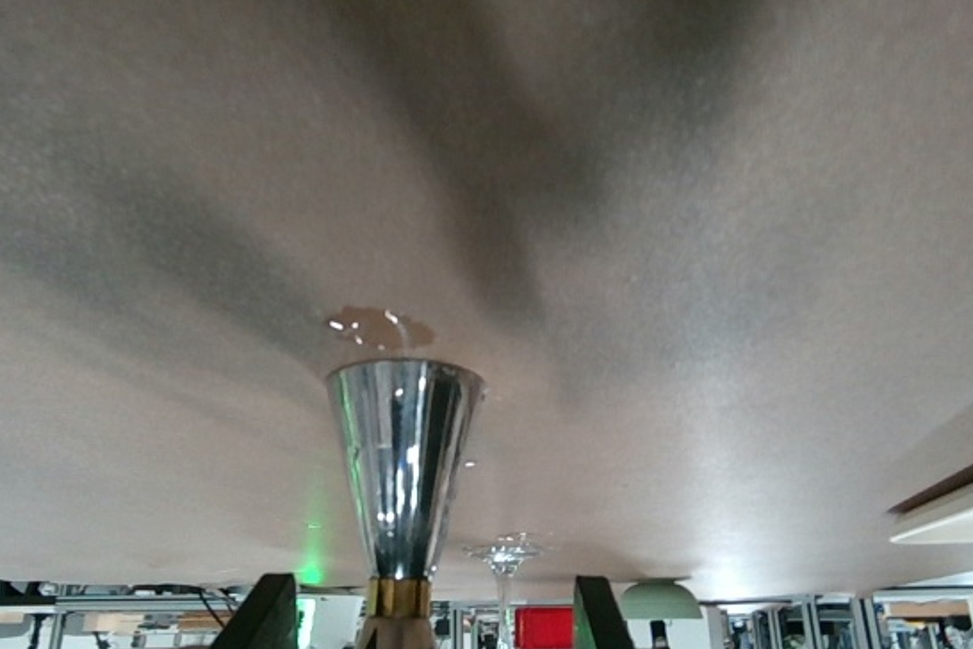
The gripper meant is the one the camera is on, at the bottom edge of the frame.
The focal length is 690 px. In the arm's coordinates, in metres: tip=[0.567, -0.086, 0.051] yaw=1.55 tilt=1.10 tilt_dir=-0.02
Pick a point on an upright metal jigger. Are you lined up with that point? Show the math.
Upright metal jigger: pixel (403, 460)
Where the gripper would land, going straight down: (432, 608)
Error right in the picture ≈ -0.006 m
Error up in the picture ≈ 0.012 m
Picture right, in the arm's axes = (cos(yaw), sin(yaw)) = (cos(1.55), sin(1.55)) = (0.021, 1.000)
Picture up, in the arm's axes = (-sin(yaw), cos(yaw)) = (-1.000, 0.021)
Move = error right · picture right + error up · picture up = -0.006 · (0.021, 1.000) + 0.012 · (-1.000, 0.021) = (-0.012, -0.006) m
Target = tip + move = (0.567, -0.086) + (-0.012, -0.006) = (0.555, -0.092) m
Distance to move = √((-0.012)² + (-0.006)²) = 0.013 m
Lined up (within 0.02 m)? 0.013 < 0.02, so yes
